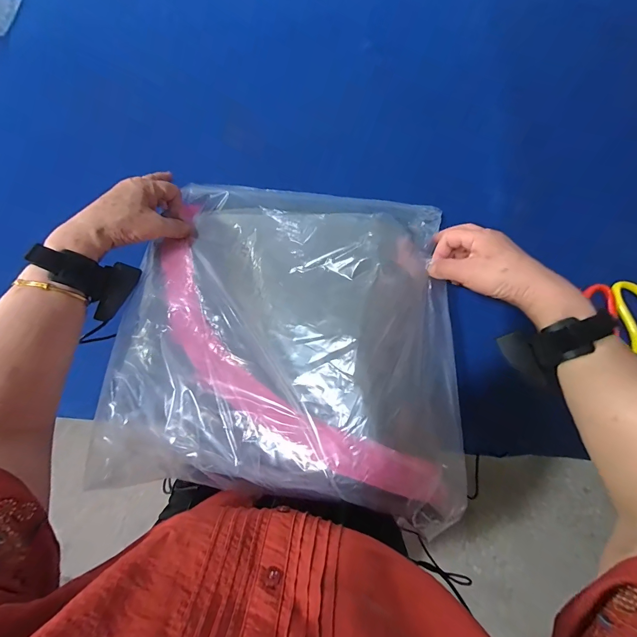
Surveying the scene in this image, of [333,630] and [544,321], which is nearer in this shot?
[333,630]

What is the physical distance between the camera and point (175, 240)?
44.6 cm

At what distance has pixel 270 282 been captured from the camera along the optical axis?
14.32 inches

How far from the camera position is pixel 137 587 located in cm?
21.5

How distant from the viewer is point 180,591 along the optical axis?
22.4cm

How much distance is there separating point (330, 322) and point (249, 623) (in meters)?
0.236

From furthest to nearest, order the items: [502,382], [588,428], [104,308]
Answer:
[502,382] → [104,308] → [588,428]

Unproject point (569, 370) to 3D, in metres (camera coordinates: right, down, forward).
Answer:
(0.235, 0.049, 0.306)

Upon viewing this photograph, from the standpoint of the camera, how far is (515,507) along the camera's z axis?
3.422 feet

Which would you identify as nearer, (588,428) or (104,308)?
(588,428)

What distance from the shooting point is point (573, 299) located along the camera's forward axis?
30.8 cm

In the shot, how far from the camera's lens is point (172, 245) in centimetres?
44.2

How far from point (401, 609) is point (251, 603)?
104 mm

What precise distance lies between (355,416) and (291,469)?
81mm

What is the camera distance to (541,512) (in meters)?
1.011

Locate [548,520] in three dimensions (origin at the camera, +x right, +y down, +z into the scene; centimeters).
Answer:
(69.1, 61.0, 98.6)

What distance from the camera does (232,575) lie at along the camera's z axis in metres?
0.242

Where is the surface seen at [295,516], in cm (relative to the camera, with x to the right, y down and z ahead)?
(-2.1, 17.7, 29.2)

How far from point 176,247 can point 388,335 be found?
0.999 ft

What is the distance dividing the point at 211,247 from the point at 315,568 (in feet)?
1.185

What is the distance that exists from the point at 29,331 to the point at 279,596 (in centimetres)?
31.8

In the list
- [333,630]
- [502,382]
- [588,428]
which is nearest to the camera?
[333,630]

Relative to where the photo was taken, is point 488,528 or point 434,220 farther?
point 488,528
